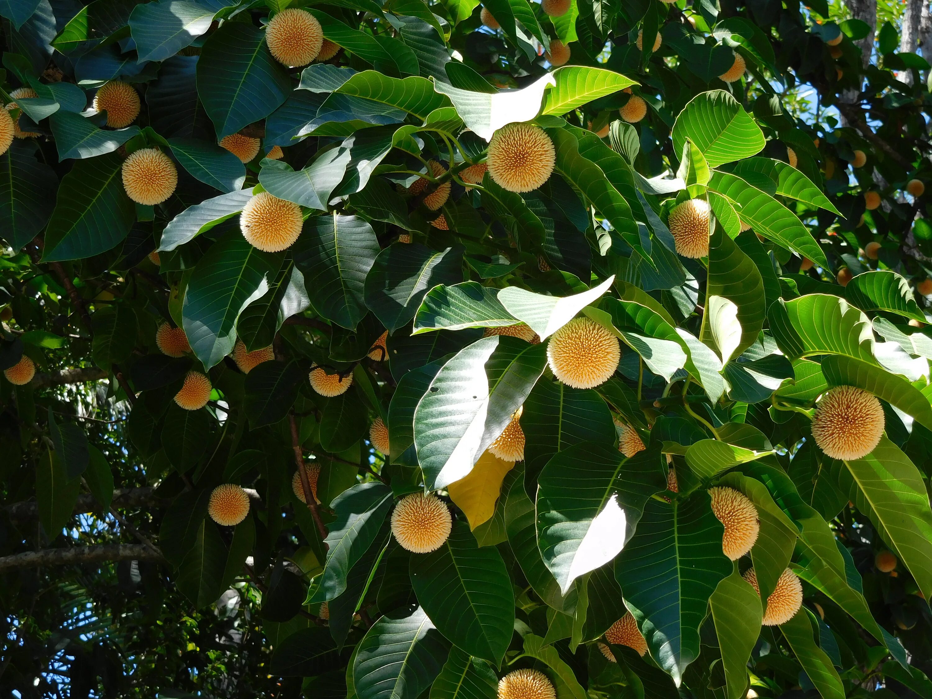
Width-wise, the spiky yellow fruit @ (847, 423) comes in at 2.0 inches.
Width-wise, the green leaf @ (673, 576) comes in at 3.0 inches.
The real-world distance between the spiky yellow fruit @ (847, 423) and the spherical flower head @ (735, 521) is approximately 4.7 inches.
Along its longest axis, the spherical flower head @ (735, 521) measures 1.9 inches.
